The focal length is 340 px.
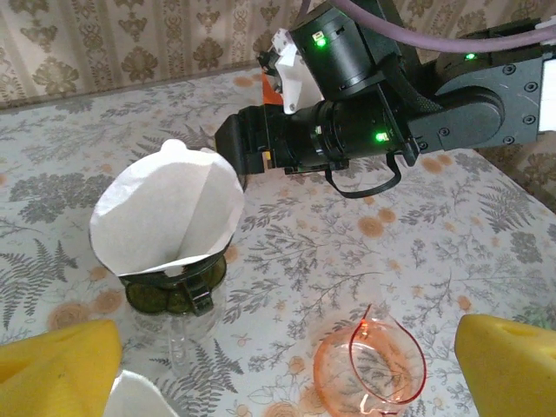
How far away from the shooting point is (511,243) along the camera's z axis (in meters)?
0.544

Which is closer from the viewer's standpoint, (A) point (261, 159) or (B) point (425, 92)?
(B) point (425, 92)

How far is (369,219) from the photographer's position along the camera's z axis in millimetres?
524

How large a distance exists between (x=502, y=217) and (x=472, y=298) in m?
0.195

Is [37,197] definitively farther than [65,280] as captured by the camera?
Yes

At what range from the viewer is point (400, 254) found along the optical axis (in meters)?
0.493

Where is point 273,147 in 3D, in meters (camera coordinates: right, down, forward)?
(-0.007, -0.058, 0.317)

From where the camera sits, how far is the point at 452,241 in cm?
52.6

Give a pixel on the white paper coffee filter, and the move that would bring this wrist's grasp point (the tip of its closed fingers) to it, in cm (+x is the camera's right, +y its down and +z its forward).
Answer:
(169, 213), offset (-9.4, -3.1, 18.8)

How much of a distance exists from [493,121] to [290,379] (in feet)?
1.014

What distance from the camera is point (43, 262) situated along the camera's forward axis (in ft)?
1.297

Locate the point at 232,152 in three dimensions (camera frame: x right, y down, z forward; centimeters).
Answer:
(-4.7, -5.5, 33.1)

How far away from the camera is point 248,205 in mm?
501

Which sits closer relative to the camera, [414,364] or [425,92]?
[425,92]

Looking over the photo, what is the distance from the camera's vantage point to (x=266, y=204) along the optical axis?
0.508 m

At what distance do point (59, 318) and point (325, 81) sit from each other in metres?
0.362

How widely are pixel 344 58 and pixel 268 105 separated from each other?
0.098 metres

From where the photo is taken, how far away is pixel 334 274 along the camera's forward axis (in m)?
0.453

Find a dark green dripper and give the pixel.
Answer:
(175, 291)
